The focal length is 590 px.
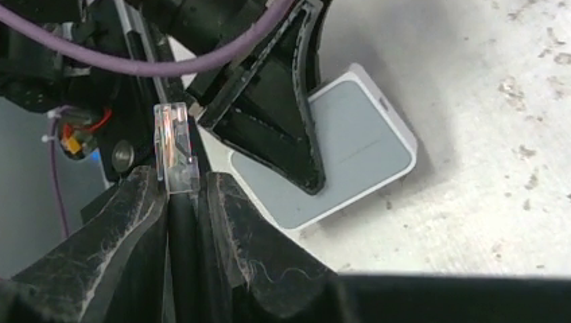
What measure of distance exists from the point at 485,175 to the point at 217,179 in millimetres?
269

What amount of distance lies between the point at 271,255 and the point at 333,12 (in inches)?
14.50

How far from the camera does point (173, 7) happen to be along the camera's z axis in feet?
1.079

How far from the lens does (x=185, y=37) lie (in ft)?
1.109

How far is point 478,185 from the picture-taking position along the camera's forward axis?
0.367 m

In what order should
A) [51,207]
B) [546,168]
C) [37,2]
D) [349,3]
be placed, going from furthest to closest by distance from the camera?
[51,207]
[349,3]
[546,168]
[37,2]

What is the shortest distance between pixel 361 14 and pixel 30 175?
0.430m

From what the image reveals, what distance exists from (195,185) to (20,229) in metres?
0.588

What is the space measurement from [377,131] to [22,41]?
0.965 ft

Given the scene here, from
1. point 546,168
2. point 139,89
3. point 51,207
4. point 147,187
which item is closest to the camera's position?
point 147,187

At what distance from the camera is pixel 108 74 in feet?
1.750

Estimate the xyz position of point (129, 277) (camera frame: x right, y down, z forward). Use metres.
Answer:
(-0.021, 0.016, 0.079)

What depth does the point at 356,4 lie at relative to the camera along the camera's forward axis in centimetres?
42.5

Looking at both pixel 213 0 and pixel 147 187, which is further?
pixel 213 0

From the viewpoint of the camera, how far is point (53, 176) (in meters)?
0.611

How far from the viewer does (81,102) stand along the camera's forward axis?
20.71 inches

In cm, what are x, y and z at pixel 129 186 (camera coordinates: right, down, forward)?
(-3.3, 0.5, 12.2)

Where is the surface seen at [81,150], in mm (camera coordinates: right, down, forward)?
(-210, -11, 581)

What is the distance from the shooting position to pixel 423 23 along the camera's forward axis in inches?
15.57

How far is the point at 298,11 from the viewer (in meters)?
0.313

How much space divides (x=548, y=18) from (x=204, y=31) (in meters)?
0.197

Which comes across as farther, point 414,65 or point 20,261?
point 20,261

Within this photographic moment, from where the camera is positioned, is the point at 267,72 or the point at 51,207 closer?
the point at 267,72
